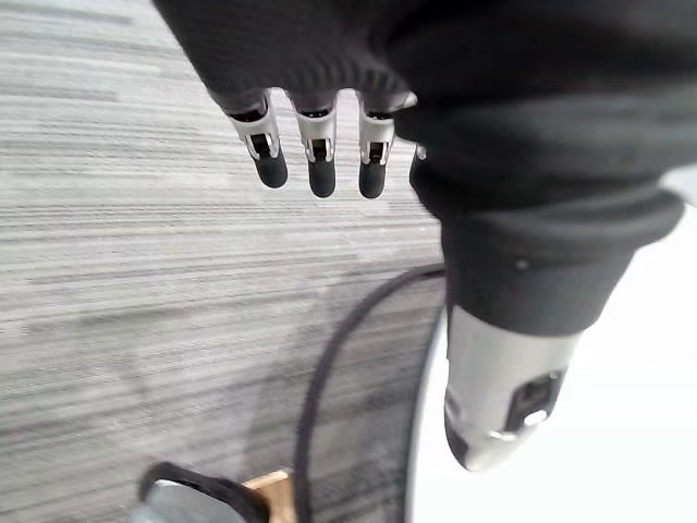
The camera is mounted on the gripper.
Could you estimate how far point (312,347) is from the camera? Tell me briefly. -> Somewhere near 58.2 centimetres.
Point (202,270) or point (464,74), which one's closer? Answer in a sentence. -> I'd say point (464,74).
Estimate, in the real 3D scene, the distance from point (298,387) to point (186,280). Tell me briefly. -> About 25.5 centimetres, straight-line.
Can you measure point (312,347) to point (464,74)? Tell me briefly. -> Straight line: 56.7 centimetres.
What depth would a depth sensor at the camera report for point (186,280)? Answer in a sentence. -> Point (186,280) sits about 53.7 centimetres away.
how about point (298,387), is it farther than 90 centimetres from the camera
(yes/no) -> no
